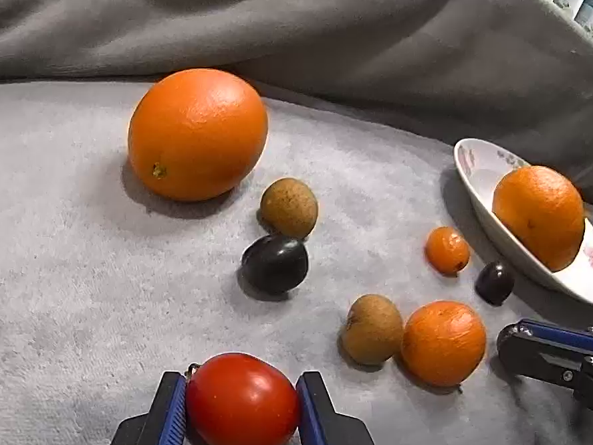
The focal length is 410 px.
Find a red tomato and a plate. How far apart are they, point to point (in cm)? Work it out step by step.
Red tomato: at (241, 402), depth ~ 10.7 cm
Plate: at (589, 278), depth ~ 24.3 cm
Gap in the image plane ~ 28.2 cm
Depth gap = 24.3 - 10.7 = 13.6 cm
Distance = sqrt(gap in the image plane**2 + depth gap**2) = sqrt(28.2**2 + 13.6**2) = 31.3 cm
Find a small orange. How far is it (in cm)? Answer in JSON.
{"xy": [444, 339], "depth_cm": 14.8}
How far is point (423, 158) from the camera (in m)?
0.307
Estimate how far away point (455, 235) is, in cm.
21.3
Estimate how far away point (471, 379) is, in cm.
16.7
